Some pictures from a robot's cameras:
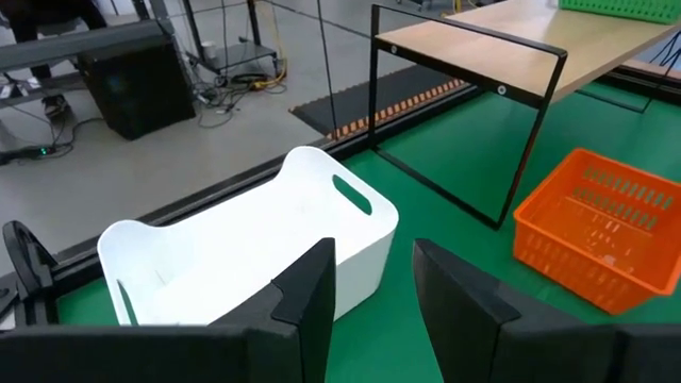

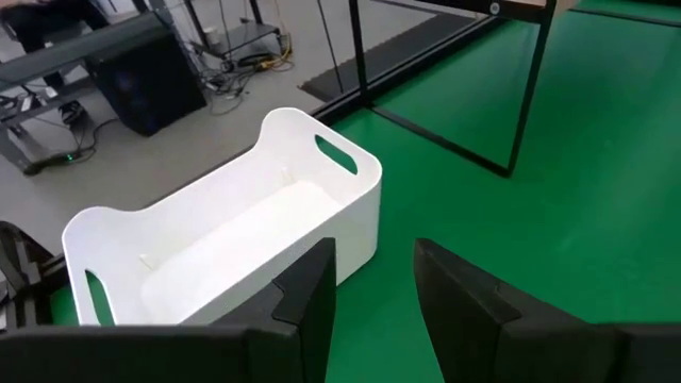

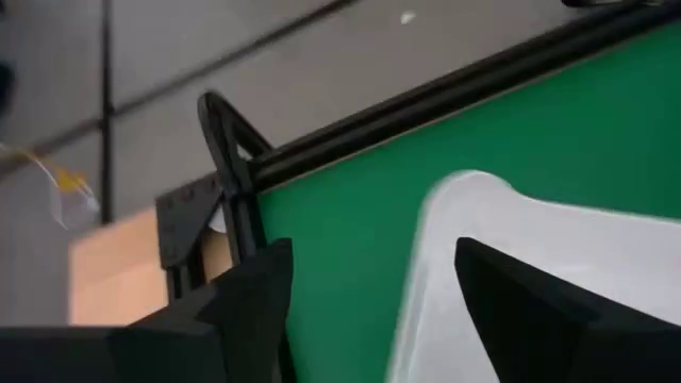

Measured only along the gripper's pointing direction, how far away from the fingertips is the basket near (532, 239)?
8.4 centimetres.
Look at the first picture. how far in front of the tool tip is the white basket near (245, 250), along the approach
20.0 centimetres.
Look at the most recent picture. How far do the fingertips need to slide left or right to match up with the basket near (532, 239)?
10.1 centimetres to the right.
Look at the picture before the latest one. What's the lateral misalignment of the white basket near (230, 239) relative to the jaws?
11.1 centimetres to the left.
